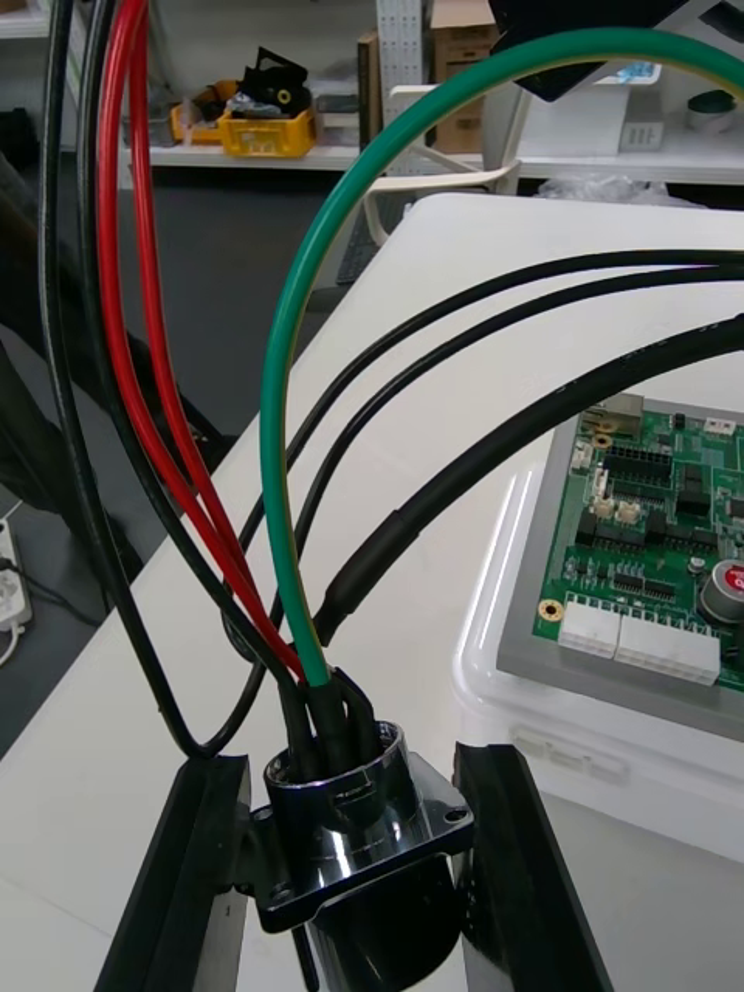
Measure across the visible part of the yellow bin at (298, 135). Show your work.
Physical size ≈ 41.6 cm
Edge pixels: (222, 137), (315, 132)
Size in pixels = √((315 - 222)² + (137 - 132)²) = 93 px
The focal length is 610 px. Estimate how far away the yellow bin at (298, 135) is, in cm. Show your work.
Depth = focal length · physical size / size in pixels = 610 · 41.6 / 93 = 272.9 cm
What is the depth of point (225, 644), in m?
0.395
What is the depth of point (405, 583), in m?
0.414
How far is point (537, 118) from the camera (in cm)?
224.8
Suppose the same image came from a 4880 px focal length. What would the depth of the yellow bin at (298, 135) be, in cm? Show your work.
Depth = focal length · physical size / size in pixels = 4880 · 41.6 / 93 = 2182.9 cm
